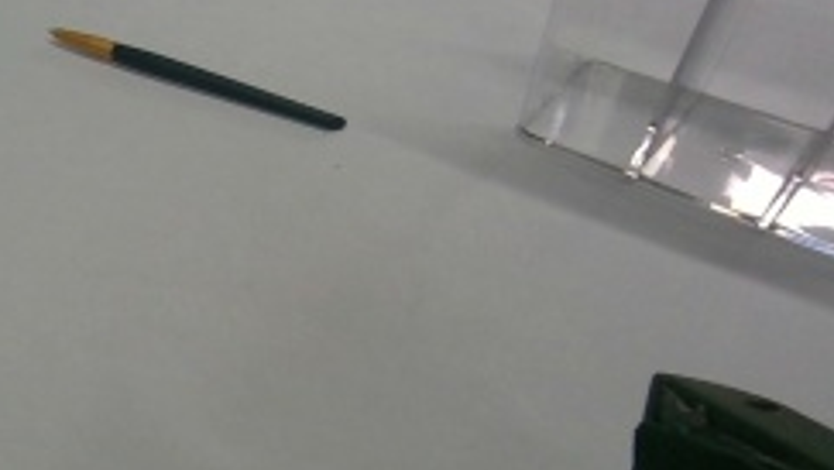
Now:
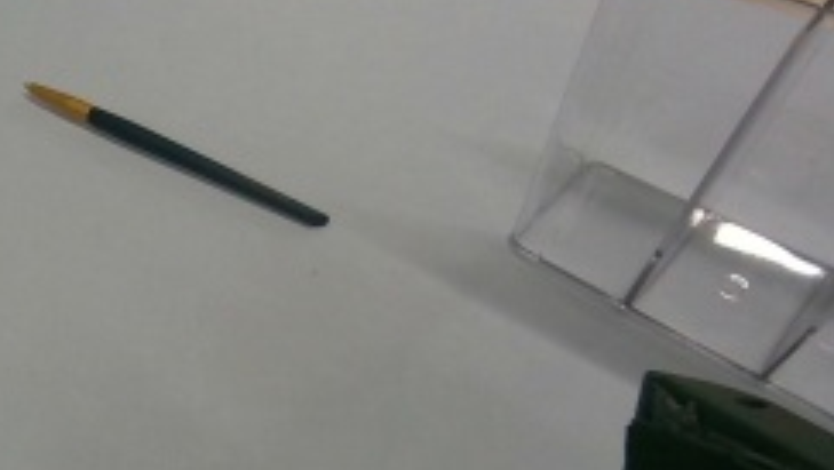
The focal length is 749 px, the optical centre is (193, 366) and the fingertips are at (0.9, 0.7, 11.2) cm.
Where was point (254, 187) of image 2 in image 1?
[273, 100]
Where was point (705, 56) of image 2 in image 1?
out of view
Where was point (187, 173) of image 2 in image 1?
[208, 95]
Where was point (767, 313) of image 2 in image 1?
[764, 171]
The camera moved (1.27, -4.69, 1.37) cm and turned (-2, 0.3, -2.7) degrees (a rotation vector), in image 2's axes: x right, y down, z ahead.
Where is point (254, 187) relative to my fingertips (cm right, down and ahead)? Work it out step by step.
Same point in image 1: (273, 100)
Lens distortion: small
Without the rotation = (273, 100) rotated by (2, -0.3, 2.7) degrees = (283, 74)
Disparity in y = 74 − 187 = -113 px
Pixels from centre = 74 − 366 = -292 px
Depth = (focal length × move down − pixels from centre × move ahead) / disparity = (749 × (-4.69) − (-292) × 1.37) / (-113) = (-3512.81 − (-400.04)) / (-113) = -3112.77 / (-113) = 27.5 cm
Right of the camera = (x − centre x) × depth / focal length = (254 − 193) × 27.5 / 749 = 2.2 cm
Down from the camera = (y − centre y) × depth / focal length = (187 − 366) × 27.5 / 749 = -6.6 cm
From the fingertips = (right, down, depth) − fingertips = (2.2, -6.6, 27.5) − (0.9, 0.7, 11.2) = (1.3, -7.3, 16.3) cm
Between the fingers? no
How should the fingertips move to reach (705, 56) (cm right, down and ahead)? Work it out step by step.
Same point in image 1: out of view, so can't triangulate
Estimated depth ≈ 17.1 cm
Right of the camera ≈ 11.8 cm
Down from the camera ≈ -7.2 cm
From the fingertips = (right, down, depth) − fingertips = (11.8, -7.2, 17.1) − (0.9, 0.7, 11.2) = (10.9, -7.9, 5.9) cm
Between the fingers? no
